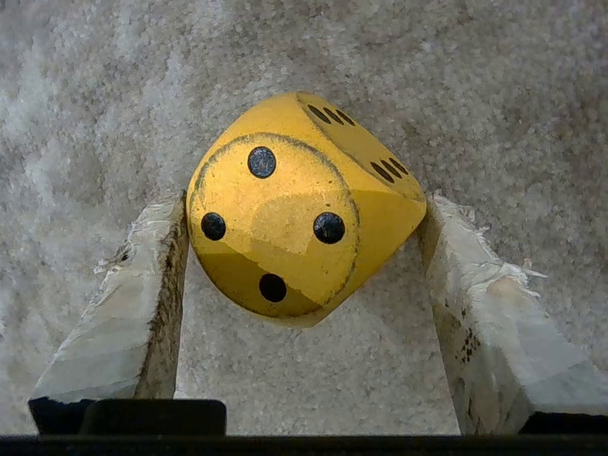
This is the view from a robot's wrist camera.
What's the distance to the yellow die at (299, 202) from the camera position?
94mm
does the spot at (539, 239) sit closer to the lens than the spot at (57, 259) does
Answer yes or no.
yes
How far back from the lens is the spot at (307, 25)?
136mm
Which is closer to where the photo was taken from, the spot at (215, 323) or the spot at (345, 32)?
the spot at (345, 32)
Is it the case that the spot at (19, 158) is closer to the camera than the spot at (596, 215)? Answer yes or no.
no
